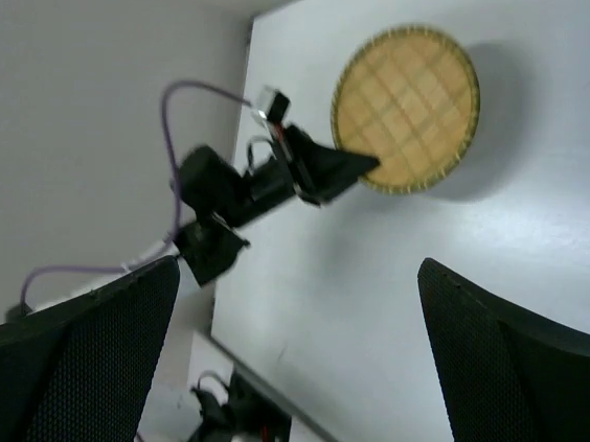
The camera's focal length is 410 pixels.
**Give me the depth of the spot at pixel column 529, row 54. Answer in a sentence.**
Its depth is about 40.5 cm.

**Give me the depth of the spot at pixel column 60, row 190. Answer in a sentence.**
Its depth is about 77.4 cm.

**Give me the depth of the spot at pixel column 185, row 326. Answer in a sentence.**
Its depth is about 96.3 cm.

